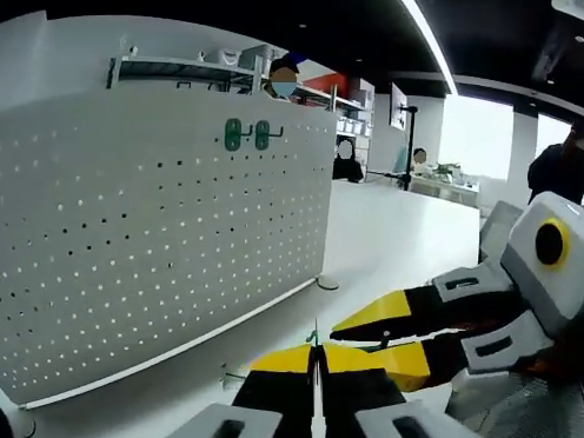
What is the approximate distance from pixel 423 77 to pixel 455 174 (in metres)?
2.290

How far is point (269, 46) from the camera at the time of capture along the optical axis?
2448 millimetres

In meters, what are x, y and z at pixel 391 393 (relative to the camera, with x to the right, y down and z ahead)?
(0.028, 0.051, 0.056)

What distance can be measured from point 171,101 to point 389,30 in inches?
150.94

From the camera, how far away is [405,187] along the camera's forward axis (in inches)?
81.23

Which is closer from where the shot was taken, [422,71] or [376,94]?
[422,71]

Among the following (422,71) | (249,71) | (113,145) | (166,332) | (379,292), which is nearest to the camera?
(113,145)

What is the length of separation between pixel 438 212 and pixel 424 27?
2275 millimetres

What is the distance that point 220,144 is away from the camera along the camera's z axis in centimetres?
30.8

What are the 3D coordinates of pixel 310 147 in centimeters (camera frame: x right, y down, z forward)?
(3.1, -12.8, 43.6)

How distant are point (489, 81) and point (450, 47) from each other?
4.448 ft

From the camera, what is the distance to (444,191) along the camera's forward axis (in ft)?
10.300

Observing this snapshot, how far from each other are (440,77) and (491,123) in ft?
4.846

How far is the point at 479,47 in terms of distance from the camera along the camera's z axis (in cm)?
219.3

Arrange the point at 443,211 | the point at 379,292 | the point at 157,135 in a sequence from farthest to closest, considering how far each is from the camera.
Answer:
the point at 443,211
the point at 379,292
the point at 157,135

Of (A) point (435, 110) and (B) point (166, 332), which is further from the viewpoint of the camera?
(A) point (435, 110)

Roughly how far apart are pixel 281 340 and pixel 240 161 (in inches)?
11.34

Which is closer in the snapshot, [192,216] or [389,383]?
[389,383]

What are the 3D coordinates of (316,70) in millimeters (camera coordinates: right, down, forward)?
(385, -2718, 3959)

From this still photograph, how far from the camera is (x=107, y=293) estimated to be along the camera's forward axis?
0.767ft

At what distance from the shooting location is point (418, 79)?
4154 millimetres

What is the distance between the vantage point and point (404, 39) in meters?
2.810

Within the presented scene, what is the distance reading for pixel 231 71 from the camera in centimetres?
229.5
